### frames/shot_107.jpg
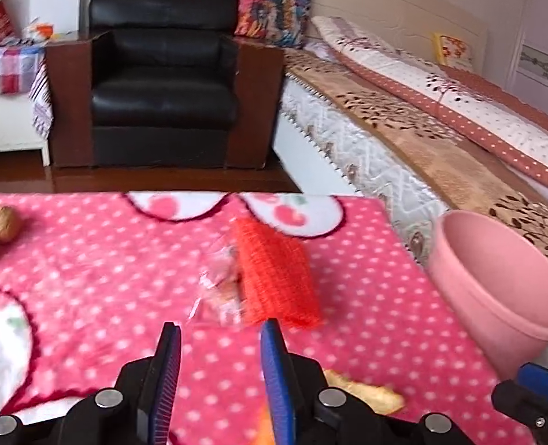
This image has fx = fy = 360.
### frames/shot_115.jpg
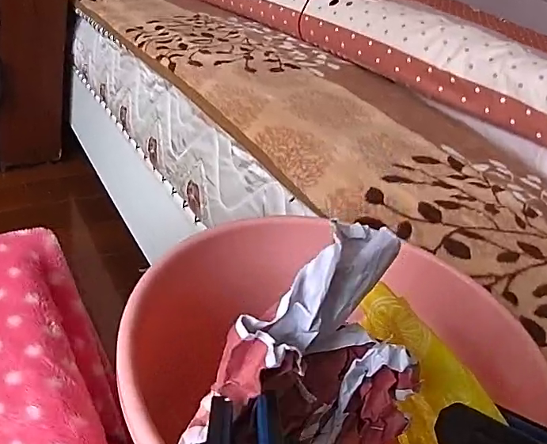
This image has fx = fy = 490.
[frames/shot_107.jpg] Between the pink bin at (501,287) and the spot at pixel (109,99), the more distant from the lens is the spot at pixel (109,99).
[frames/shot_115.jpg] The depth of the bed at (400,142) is twenty inches.
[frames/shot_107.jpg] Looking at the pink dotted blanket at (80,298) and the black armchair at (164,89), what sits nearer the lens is the pink dotted blanket.
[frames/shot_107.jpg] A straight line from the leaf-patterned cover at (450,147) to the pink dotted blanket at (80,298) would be thirty-one inches long.
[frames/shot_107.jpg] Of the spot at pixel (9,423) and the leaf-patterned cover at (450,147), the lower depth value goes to the spot at pixel (9,423).
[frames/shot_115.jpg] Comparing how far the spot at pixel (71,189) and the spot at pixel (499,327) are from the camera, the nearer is the spot at pixel (499,327).
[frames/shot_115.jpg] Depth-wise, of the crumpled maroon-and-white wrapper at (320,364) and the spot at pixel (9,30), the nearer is the crumpled maroon-and-white wrapper at (320,364).
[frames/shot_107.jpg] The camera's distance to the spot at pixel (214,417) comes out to eight inches.
